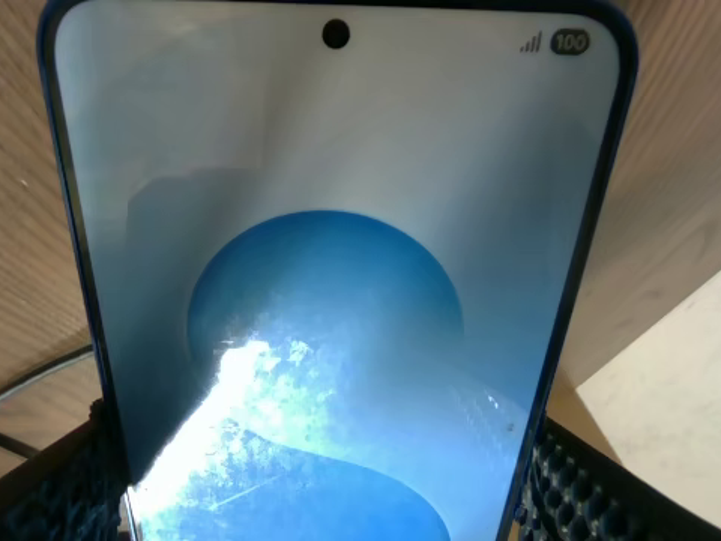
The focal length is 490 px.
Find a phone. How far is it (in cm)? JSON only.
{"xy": [335, 158], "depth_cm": 6.9}
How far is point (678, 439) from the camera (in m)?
0.683
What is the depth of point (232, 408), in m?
0.085
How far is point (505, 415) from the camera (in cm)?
8.4
